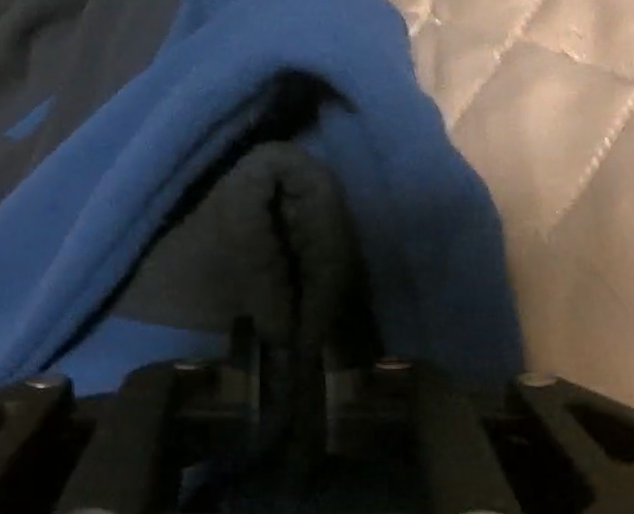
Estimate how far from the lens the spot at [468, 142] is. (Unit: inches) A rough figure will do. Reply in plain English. The spot at [468, 142] sits about 7 in away.
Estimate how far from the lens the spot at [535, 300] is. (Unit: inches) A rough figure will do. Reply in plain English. The spot at [535, 300] sits about 6 in away.
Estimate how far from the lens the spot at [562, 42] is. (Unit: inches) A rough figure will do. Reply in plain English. The spot at [562, 42] sits about 6 in away.
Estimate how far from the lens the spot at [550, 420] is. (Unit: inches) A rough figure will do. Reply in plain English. The spot at [550, 420] sits about 3 in away.
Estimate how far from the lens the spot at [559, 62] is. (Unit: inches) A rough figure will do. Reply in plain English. The spot at [559, 62] sits about 6 in away.
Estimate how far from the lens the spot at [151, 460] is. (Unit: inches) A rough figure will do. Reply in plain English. The spot at [151, 460] sits about 3 in away.
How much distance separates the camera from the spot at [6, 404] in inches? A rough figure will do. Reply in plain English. Roughly 3 in.
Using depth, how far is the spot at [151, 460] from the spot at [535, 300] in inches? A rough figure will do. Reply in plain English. Around 4 in, point to point.
